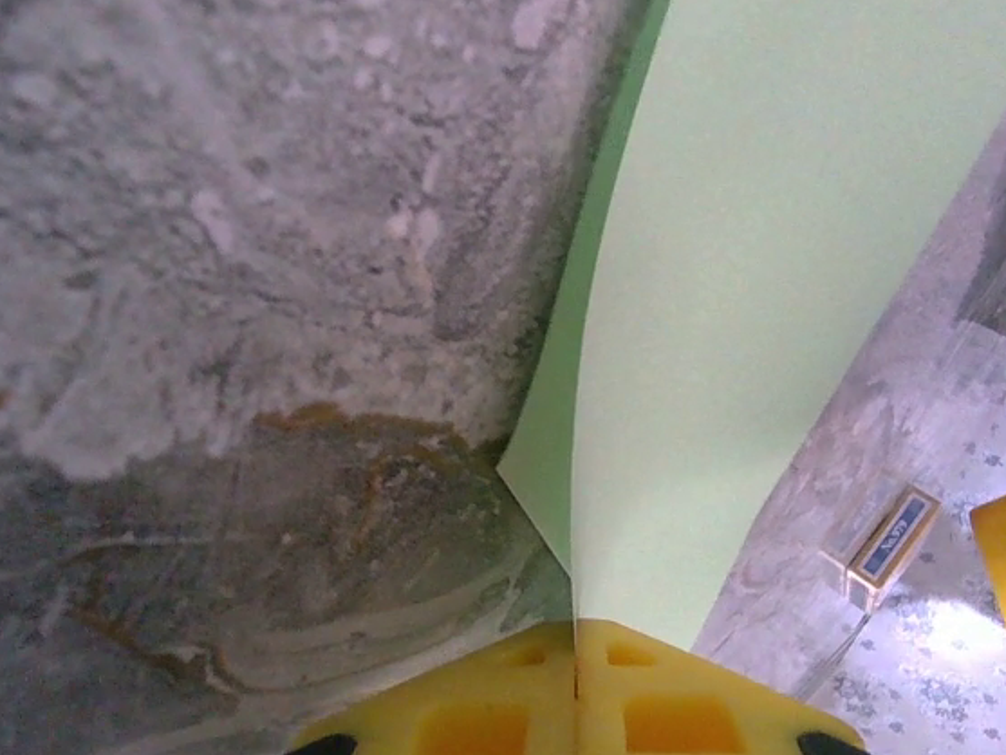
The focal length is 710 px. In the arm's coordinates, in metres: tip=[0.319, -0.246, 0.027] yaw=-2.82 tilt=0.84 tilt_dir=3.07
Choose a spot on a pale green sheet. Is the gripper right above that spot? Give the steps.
Pale green sheet: at (824, 96)
Where the gripper would land: (498, 593)
Error right in the picture ≈ 0.058 m
Error up in the picture ≈ 0.055 m
Picture right, in the arm's axes = (cos(yaw), sin(yaw)) = (cos(-2.82), sin(-2.82)) = (-0.949, -0.316)
Picture up, in the arm's axes = (-sin(yaw), cos(yaw)) = (0.316, -0.949)
Move = error right · picture right + error up · picture up = 0.058 · (-0.949, -0.316) + 0.055 · (0.316, -0.949) = (-0.038, -0.071) m
New position = tip + move = (0.319, -0.246) + (-0.038, -0.071) = (0.281, -0.317) m
Length of the move = √((-0.038)² + (-0.071)²) = 0.081 m
Lined up (within 0.02 m)? 0.081 ≥ 0.02, so no
